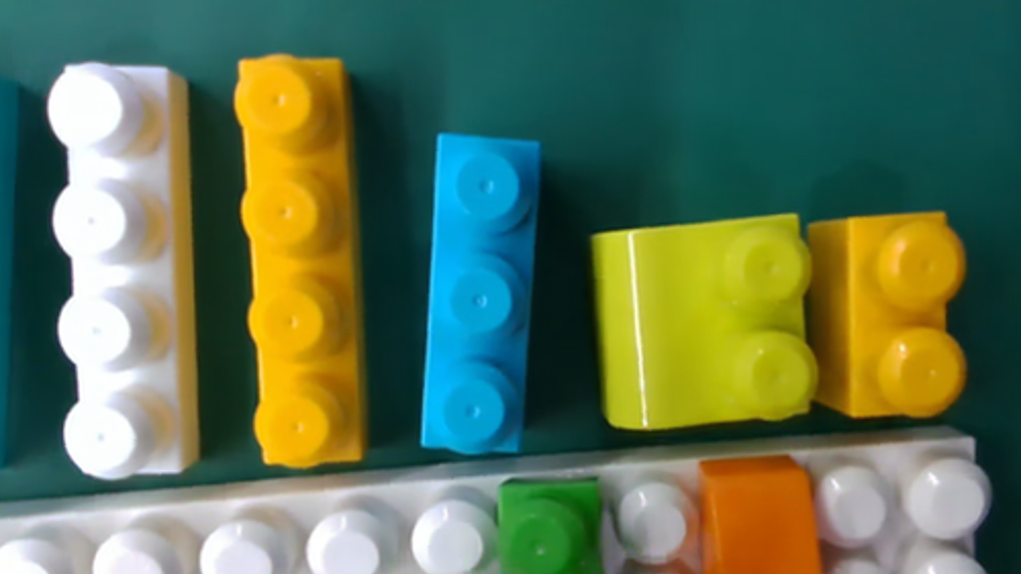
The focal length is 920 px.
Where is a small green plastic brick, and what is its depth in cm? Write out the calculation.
Position in the image: (550, 509)
Edges: (501, 560), (599, 556)
Size in pixels = sqrt((599 - 501)^2 + (560 - 556)^2) = 98 px
Real size ≈ 3.1 cm
Depth = focal length * real size / size in pixels = 920 * 3.1 / 98 = 29.1 cm
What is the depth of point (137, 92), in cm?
27.8
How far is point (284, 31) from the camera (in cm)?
30.7
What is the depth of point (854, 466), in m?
0.305
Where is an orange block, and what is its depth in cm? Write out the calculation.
Position in the image: (760, 519)
Edges: (704, 552), (818, 544)
Size in pixels = sqrt((818 - 704)^2 + (552 - 544)^2) = 114 px
Real size ≈ 3.6 cm
Depth = focal length * real size / size in pixels = 920 * 3.6 / 114 = 29.1 cm
